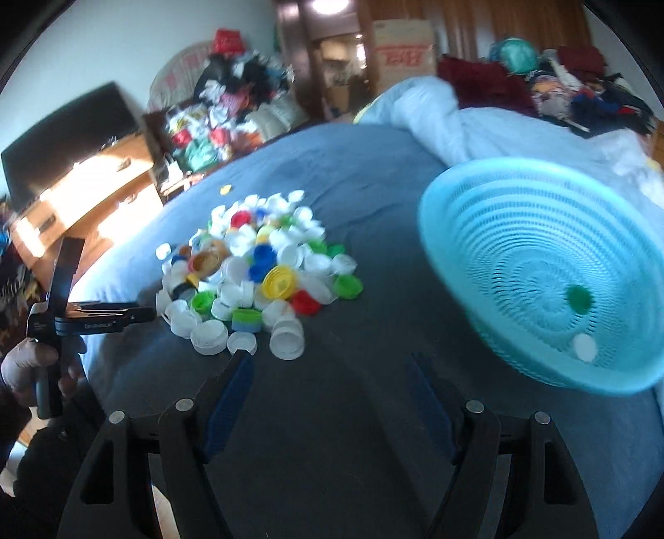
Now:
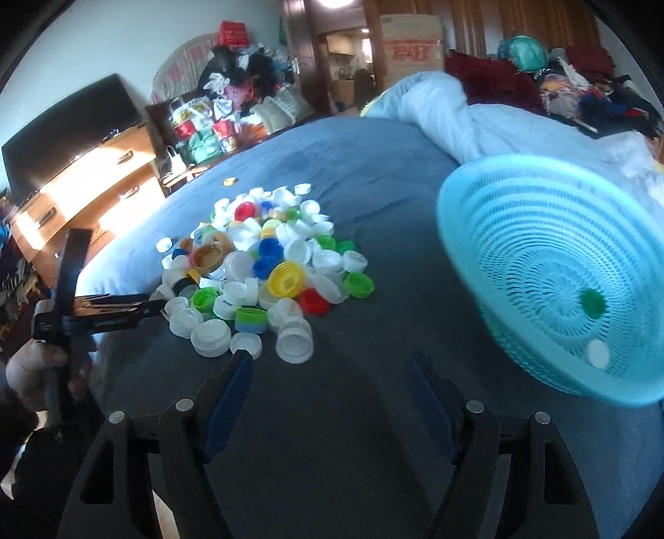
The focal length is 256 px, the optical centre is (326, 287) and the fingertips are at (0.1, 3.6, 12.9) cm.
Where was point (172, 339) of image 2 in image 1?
[172, 340]
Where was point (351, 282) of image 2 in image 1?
[340, 284]
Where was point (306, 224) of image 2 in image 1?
[298, 230]
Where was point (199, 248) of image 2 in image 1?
[197, 255]
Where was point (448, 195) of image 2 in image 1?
[432, 199]
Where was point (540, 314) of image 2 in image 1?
[525, 311]
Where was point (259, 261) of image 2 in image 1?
[254, 266]
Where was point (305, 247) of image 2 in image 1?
[297, 252]
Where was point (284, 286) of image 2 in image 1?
[277, 288]
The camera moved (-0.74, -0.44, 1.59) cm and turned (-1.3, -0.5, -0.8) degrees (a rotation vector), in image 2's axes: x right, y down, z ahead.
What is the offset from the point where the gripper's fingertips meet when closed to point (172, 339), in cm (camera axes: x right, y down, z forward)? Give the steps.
Match in image 1: (172, 340)
Lens distortion: too large to triangulate
Depth: about 24.1 cm
Right of the camera: about -17.1 cm
Down from the camera: about 5.8 cm
Offset = (right, down, depth) - fingertips = (-17.1, 5.8, 24.1) - (0.1, 3.6, 12.9) = (-17.2, 2.2, 11.2) cm
Would the fingertips close on that exact spot? no
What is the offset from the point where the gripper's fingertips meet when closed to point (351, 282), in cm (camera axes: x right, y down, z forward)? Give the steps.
Match in image 1: (340, 284)
Lens distortion: small
Corrected for the turn = (340, 284) rotated by (1.3, 0.5, 0.8) degrees = (342, 278)
Shift in x = 342 - 351 = -9 px, too small to triangulate
Depth: about 26.8 cm
Right of the camera = (x - centre x) * depth / focal length = (351 - 326) * 26.8 / 256 = 2.6 cm
Down from the camera = (y - centre y) * depth / focal length = (282 - 287) * 26.8 / 256 = -0.5 cm
Offset = (right, down, depth) - fingertips = (2.6, -0.5, 26.8) - (0.1, 3.6, 12.9) = (2.5, -4.1, 13.9) cm
Would the fingertips close on that exact spot? no
